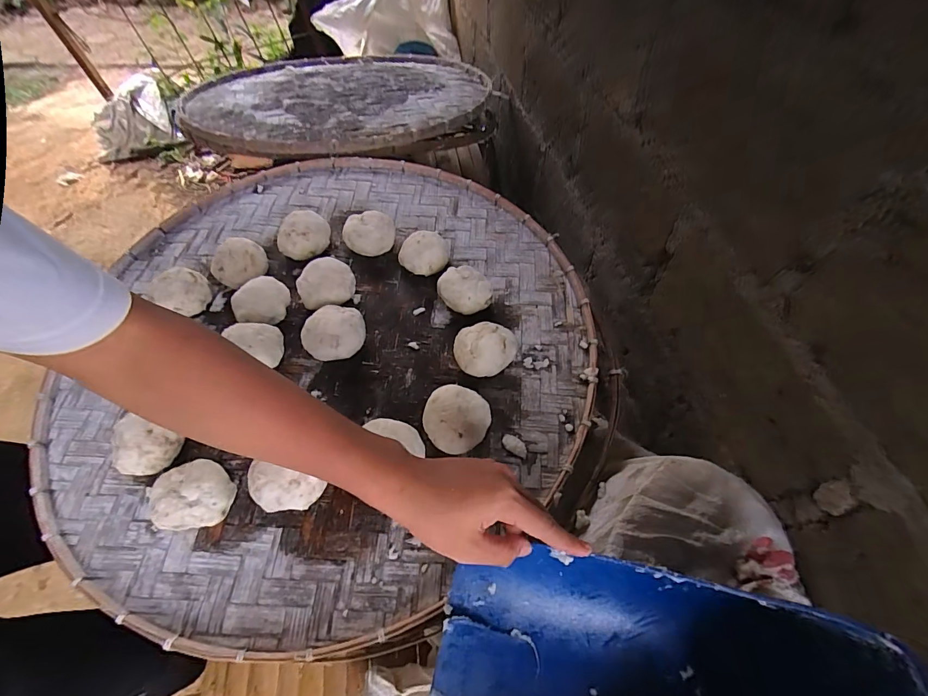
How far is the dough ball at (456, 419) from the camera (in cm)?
48.4
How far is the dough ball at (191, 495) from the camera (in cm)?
43.1
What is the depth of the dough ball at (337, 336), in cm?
53.7
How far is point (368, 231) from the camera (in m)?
0.62
